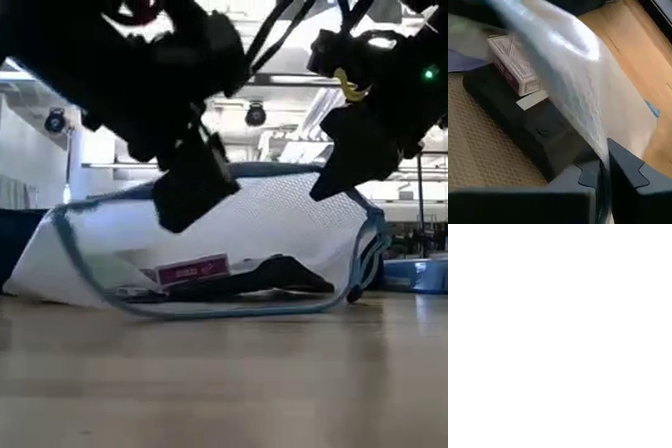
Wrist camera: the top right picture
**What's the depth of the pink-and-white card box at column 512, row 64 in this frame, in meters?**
0.168m

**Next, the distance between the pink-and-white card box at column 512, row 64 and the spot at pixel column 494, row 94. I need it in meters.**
0.034m

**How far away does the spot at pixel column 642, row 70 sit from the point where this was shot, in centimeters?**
31.4cm

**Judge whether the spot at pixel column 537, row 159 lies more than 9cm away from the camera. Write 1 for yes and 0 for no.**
1

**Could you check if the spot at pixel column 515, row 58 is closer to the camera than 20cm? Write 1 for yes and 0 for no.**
1

